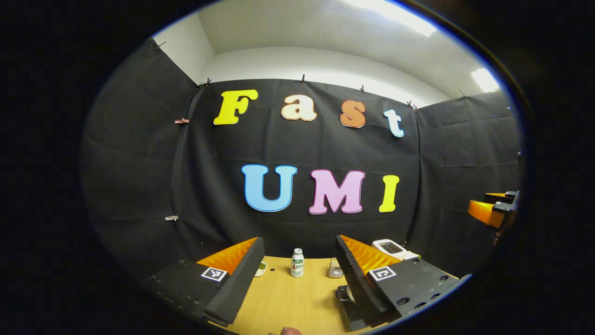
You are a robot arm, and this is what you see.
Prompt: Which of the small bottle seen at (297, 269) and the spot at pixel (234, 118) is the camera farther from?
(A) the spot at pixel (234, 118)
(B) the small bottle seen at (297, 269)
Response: (A) the spot at pixel (234, 118)

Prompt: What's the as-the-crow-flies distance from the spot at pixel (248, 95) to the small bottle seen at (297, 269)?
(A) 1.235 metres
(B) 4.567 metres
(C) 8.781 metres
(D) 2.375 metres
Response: (A) 1.235 metres

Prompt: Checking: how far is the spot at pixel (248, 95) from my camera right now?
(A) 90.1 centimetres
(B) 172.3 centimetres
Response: (A) 90.1 centimetres

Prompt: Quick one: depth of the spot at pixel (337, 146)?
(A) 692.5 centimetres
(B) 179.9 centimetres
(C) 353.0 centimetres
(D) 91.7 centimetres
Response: (D) 91.7 centimetres

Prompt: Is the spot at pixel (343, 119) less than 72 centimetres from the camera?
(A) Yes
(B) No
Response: (B) No

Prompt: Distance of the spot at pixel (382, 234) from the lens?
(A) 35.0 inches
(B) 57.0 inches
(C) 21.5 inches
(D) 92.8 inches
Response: (A) 35.0 inches

